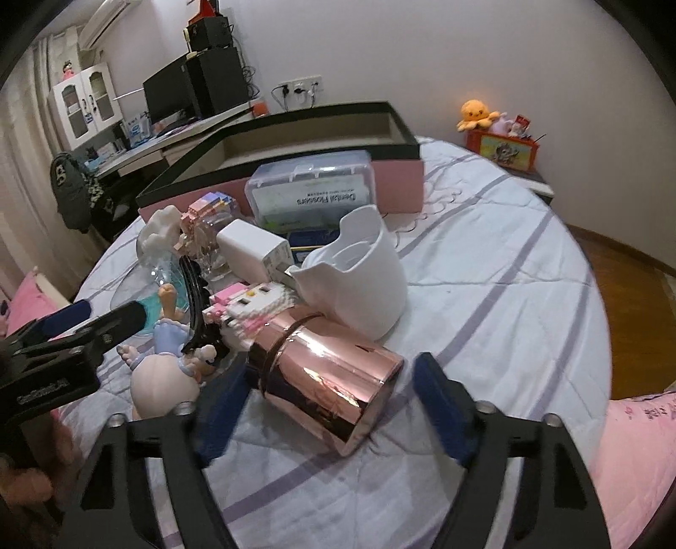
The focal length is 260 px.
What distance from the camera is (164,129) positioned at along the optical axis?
123.8cm

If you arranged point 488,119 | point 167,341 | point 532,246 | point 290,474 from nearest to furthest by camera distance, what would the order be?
point 290,474 → point 167,341 → point 532,246 → point 488,119

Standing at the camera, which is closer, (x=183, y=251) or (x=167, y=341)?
(x=167, y=341)

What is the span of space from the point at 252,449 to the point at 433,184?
0.842 feet

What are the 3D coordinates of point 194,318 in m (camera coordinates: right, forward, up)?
(-0.080, 0.136, -0.017)

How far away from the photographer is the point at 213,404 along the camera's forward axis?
0.073 m

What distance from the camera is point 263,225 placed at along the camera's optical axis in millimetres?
186

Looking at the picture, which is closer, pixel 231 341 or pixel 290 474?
pixel 290 474

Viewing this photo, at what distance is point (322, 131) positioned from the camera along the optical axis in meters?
0.351

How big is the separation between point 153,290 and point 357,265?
0.596 ft

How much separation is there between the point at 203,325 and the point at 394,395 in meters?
0.106

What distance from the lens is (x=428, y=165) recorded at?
25.7cm

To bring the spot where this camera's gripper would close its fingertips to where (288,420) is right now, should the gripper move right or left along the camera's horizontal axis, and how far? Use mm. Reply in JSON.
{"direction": "left", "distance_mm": 22}

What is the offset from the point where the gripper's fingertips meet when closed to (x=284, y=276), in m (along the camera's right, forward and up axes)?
(-0.030, 0.024, 0.044)

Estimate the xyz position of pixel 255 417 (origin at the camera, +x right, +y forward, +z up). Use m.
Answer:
(-0.037, 0.111, -0.062)

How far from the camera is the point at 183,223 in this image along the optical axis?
0.175 meters

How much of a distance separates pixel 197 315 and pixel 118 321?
4.9 cm

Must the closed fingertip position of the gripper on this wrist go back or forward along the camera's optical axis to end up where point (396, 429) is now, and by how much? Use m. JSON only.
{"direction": "back", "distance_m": 0.030}

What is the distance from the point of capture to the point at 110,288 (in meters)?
0.200

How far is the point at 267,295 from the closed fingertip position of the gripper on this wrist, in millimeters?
49

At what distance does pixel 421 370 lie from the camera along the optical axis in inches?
3.90

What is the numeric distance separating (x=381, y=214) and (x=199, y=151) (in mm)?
292

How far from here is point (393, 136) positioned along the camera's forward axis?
289 mm

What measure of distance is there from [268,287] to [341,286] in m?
0.047

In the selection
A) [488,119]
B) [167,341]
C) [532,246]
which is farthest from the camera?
[488,119]

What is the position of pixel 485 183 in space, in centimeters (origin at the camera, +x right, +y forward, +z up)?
(16.0, 22.2, 11.2)

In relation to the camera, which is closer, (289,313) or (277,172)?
(289,313)
